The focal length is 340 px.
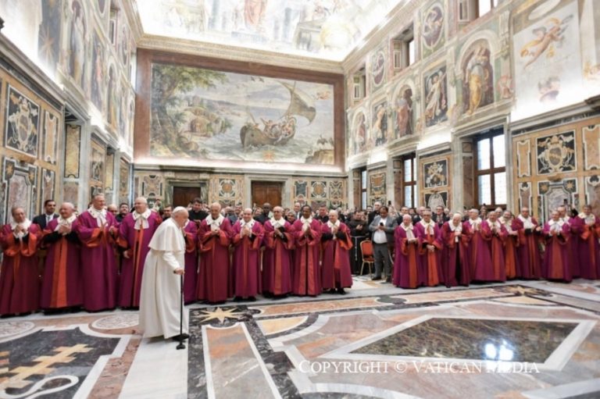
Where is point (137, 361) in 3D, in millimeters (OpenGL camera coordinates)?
(-1669, -1673, -3496)

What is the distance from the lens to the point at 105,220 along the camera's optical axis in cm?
571

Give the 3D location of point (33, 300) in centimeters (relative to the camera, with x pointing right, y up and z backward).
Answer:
(-417, -158, -532)

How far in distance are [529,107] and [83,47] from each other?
39.3 feet

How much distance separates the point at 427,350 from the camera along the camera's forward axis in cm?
373

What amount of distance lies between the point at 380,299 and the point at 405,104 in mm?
10385

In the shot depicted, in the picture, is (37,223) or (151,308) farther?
(37,223)

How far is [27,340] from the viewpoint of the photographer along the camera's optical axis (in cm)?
408

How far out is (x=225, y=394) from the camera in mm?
2824

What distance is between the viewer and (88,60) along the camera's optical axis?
935 cm

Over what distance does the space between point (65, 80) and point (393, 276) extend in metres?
8.63

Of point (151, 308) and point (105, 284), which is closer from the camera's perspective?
point (151, 308)

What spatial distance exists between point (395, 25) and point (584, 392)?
15.3 meters

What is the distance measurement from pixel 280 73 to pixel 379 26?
18.8 feet

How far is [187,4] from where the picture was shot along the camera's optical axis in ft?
52.2

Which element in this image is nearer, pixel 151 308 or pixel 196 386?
pixel 196 386

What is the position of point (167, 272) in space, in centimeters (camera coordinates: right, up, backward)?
(-161, -88, -413)

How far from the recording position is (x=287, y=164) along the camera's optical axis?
18.6 meters

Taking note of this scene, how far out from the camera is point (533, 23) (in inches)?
357

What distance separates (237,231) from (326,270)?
1.94 metres

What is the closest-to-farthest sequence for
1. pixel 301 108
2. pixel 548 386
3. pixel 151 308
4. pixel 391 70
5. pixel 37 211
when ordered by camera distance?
pixel 548 386 → pixel 151 308 → pixel 37 211 → pixel 391 70 → pixel 301 108

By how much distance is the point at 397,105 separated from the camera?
14703 millimetres

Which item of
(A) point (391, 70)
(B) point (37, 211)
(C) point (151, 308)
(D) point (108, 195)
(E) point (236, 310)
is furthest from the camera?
(A) point (391, 70)
